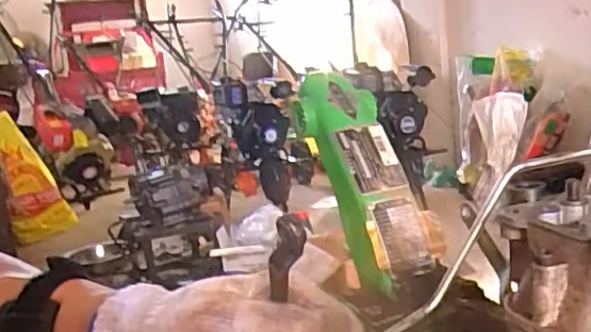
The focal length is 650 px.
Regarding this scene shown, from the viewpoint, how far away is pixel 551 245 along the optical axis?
34.1 cm

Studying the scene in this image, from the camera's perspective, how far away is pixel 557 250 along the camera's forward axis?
33.6 cm

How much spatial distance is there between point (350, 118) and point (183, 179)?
181.3 centimetres

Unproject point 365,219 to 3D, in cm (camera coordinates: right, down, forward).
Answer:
(7.6, 5.7, 68.2)

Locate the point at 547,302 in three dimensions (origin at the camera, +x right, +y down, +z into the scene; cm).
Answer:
(13.6, 7.4, 33.6)

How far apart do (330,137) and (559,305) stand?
16.50 inches

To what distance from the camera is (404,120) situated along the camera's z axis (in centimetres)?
293.4

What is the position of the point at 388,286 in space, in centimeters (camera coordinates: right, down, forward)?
(9.6, 12.4, 65.8)

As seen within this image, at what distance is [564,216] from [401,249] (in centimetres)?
30.3

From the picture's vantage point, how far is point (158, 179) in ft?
8.180

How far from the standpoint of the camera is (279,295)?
1.068ft

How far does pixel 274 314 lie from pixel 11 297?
183mm

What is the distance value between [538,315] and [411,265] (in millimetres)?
327

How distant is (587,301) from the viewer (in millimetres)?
323

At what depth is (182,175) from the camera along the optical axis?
98.53 inches

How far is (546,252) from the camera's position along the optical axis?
34.0cm

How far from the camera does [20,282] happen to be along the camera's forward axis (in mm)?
413
